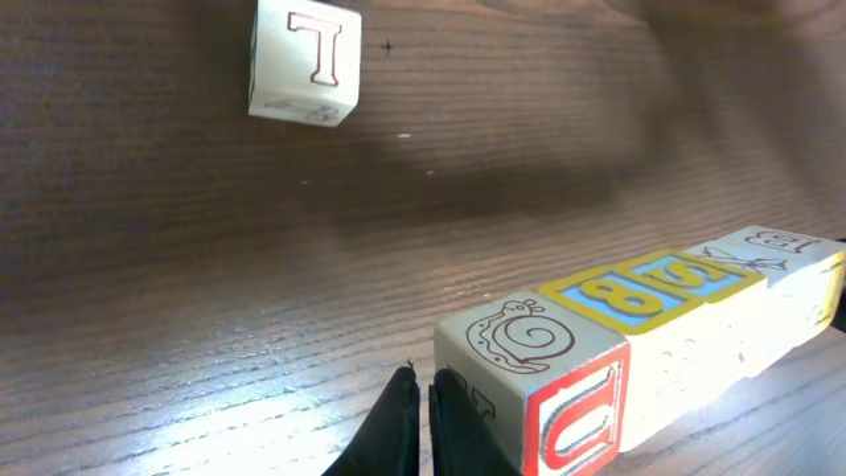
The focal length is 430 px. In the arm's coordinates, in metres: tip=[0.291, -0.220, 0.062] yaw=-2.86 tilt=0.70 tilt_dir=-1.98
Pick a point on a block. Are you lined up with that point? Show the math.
Block: pixel (307, 32)
Where the gripper would land if it went straight down: (333, 341)
Error right in the image: about -0.019 m
Error up in the image: about 0.096 m
Image right, in the arm's axes = (cos(yaw), sin(yaw)) = (cos(-2.86), sin(-2.86)) = (-0.961, -0.278)
Image up, in the arm's axes = (-sin(yaw), cos(yaw)) = (0.278, -0.961)
Move = error right * image right + error up * image up = -0.019 * (-0.961, -0.278) + 0.096 * (0.278, -0.961) = (0.045, -0.087) m
Target = tip + move = (0.291, -0.220) + (0.045, -0.087) = (0.336, -0.307) m
Distance to move = sqrt(0.045^2 + (-0.087)^2) = 0.098 m
Lined up (within 0.02 m)? 0.098 >= 0.02, so no
